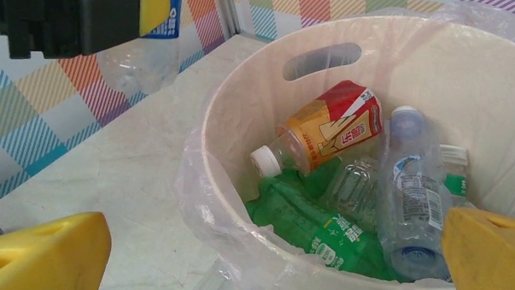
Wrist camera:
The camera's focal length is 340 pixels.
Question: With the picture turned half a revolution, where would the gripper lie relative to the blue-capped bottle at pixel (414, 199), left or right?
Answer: Right.

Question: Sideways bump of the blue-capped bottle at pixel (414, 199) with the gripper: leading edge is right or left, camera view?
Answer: Right.

